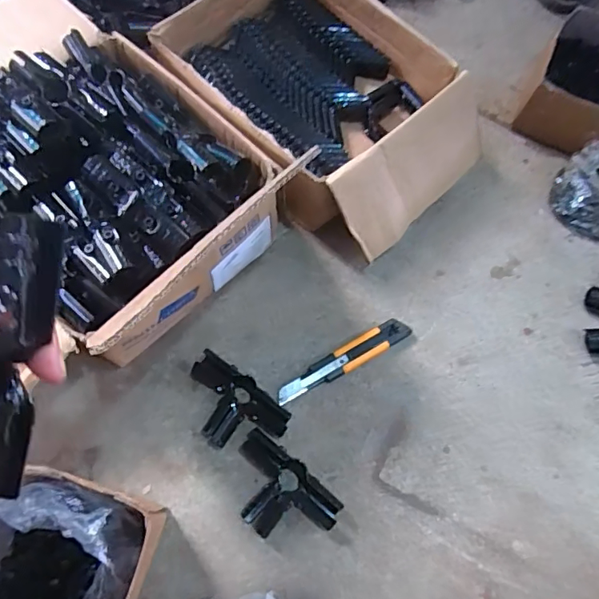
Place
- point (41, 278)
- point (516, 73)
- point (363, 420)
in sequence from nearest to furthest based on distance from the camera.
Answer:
point (41, 278)
point (363, 420)
point (516, 73)

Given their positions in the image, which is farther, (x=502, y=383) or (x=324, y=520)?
(x=502, y=383)

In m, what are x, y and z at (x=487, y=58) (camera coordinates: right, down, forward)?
(0.317, -0.408, 0.852)

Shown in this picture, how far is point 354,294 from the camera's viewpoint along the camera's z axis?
695 millimetres

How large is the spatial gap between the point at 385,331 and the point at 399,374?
0.187 ft

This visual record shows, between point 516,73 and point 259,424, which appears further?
point 516,73

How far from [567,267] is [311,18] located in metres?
0.530

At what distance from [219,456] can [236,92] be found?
19.13 inches

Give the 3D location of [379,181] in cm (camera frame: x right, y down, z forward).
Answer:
(9.7, -14.5, 62.4)

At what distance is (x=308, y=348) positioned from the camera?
0.663 m

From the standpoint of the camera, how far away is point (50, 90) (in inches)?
22.65

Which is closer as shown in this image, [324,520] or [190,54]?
[324,520]

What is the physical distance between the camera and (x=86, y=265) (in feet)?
1.701

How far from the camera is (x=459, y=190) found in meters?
0.764

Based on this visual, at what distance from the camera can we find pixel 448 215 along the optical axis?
0.752 metres

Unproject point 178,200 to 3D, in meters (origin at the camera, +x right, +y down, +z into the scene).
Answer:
(-0.129, -0.106, 0.545)

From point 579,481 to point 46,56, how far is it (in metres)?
0.814

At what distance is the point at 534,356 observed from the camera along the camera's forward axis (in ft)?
2.219

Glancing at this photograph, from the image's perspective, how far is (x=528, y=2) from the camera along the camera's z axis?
90.2 cm

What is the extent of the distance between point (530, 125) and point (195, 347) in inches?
23.19

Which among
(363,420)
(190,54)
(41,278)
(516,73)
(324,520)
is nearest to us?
(41,278)

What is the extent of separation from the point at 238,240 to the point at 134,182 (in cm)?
13.0

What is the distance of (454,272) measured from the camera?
2.344 ft
